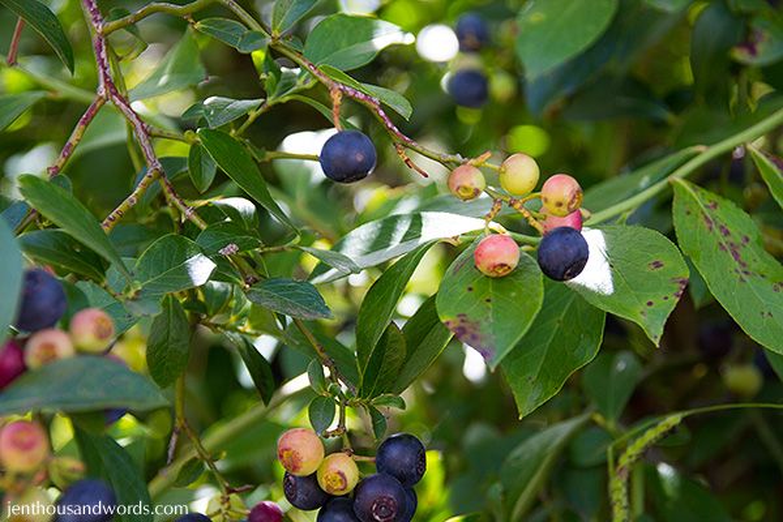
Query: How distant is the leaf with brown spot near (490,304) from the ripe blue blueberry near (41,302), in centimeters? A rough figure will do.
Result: Looks like 11 cm.
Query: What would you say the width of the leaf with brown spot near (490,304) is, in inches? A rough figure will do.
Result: It's about 1 in across.
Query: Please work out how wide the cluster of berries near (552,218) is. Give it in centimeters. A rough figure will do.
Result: Roughly 4 cm.
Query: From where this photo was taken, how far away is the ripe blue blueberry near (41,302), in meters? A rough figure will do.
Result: 0.34 m from the camera.
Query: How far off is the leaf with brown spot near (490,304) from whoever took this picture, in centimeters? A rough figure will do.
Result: Roughly 39 cm.
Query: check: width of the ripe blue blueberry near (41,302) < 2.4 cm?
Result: Yes.
